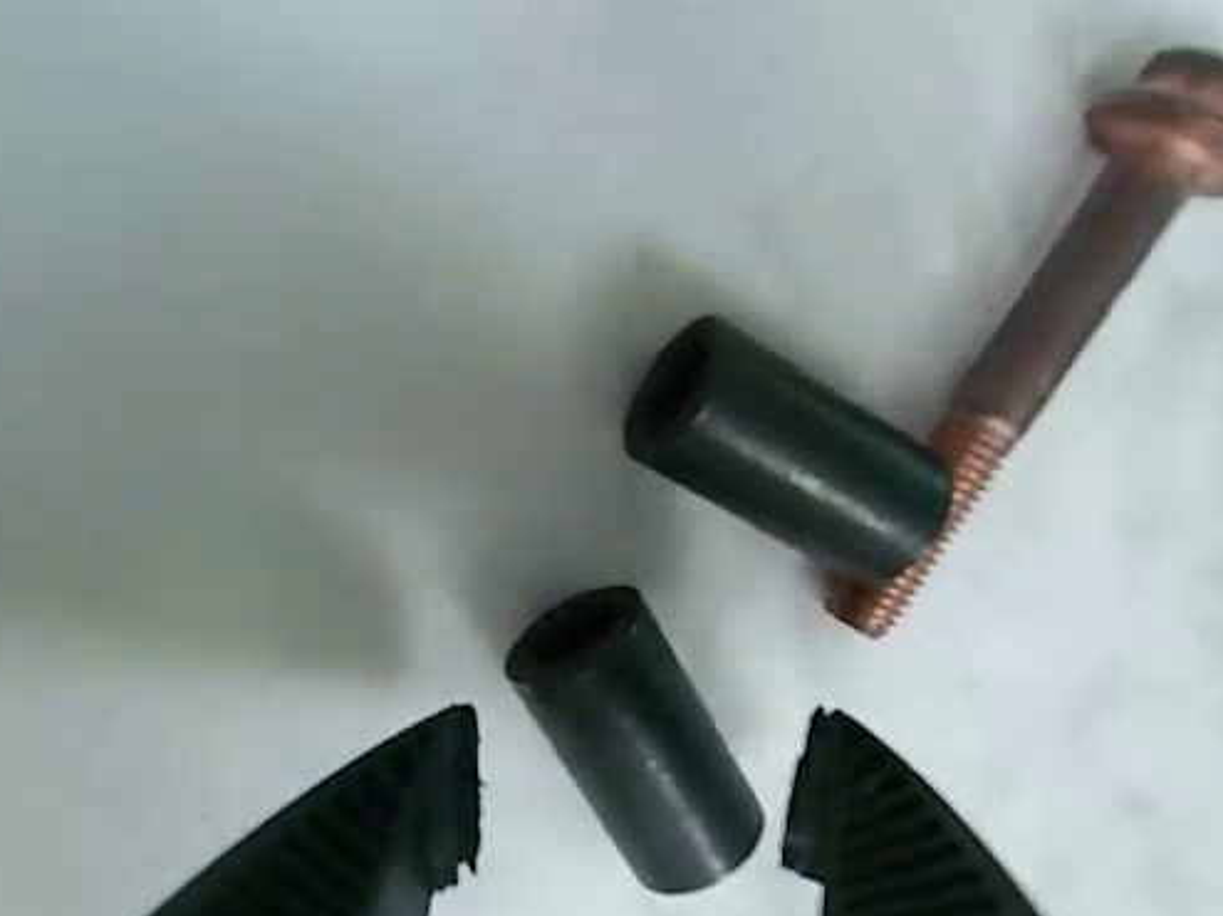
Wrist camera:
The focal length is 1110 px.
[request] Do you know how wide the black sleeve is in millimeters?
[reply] 19 mm
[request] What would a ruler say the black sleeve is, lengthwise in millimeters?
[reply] 42 mm
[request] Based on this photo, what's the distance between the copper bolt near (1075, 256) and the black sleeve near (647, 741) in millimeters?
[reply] 86 mm
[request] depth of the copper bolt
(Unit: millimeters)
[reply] 149 mm
